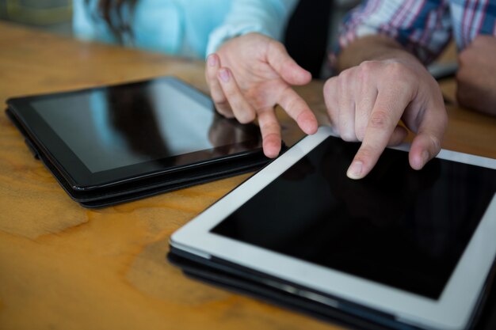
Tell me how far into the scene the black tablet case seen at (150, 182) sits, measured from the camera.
66.3 centimeters.
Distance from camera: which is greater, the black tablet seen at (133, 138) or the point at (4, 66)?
The point at (4, 66).
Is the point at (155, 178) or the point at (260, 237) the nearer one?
The point at (260, 237).
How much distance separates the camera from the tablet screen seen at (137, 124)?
74.9 centimeters.
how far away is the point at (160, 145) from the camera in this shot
70.5 centimeters.
